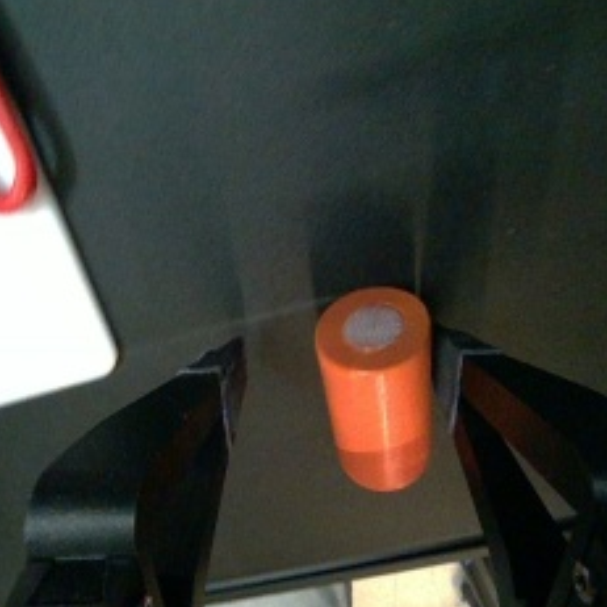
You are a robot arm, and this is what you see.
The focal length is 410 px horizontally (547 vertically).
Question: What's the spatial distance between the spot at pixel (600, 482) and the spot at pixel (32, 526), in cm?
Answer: 9.8 cm

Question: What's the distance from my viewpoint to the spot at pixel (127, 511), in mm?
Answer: 71 mm

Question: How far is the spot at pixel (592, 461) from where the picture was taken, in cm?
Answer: 7.1 cm

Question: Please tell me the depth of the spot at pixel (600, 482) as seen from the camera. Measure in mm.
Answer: 69 mm

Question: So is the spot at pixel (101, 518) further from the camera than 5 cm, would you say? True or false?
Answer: true

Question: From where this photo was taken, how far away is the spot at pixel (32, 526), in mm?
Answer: 71 mm

